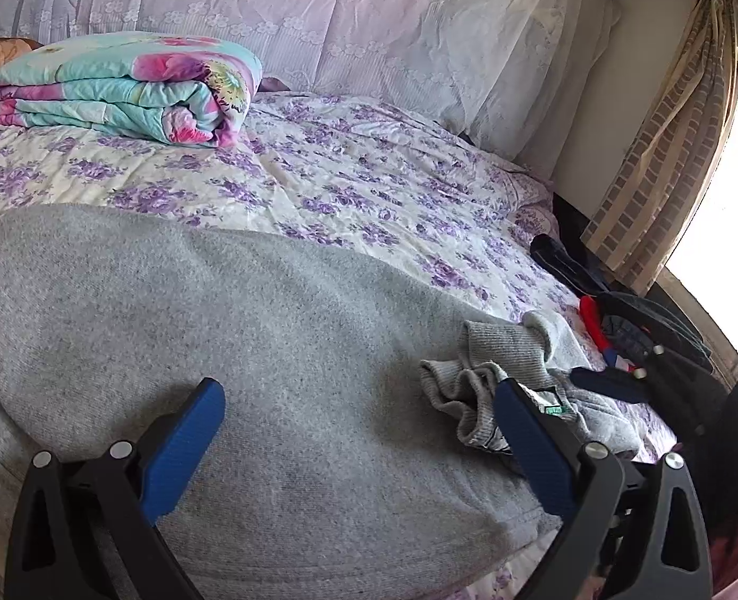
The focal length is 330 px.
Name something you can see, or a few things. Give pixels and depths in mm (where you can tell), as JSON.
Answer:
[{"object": "curtain", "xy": [678, 129]}, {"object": "folded floral quilt", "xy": [138, 91], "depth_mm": 254}, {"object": "bunched cuffs", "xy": [487, 378], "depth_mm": 172}, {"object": "purple-flowered bedsheet", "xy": [360, 182], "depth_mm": 508}]

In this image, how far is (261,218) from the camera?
274 mm

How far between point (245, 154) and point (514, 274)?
1.507 feet

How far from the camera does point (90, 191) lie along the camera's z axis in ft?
0.605

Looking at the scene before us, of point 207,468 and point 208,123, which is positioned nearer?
point 207,468

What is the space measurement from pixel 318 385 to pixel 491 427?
0.091 meters

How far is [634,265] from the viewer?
754 mm

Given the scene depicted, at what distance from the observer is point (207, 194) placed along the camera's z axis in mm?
246

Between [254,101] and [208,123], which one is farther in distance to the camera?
[254,101]

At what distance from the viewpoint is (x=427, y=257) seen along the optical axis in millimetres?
389

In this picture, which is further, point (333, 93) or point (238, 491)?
point (333, 93)

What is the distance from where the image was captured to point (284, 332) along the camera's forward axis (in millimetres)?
157

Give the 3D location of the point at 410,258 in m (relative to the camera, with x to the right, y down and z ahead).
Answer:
(0.046, -0.047, 0.364)

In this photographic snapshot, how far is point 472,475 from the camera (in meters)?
0.161

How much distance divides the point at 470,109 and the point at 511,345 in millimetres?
814

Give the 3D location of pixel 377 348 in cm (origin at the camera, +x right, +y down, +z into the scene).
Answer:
(0.5, 3.0, 19.8)

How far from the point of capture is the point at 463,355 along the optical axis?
0.226 metres

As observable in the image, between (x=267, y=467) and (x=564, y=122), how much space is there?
1299 mm
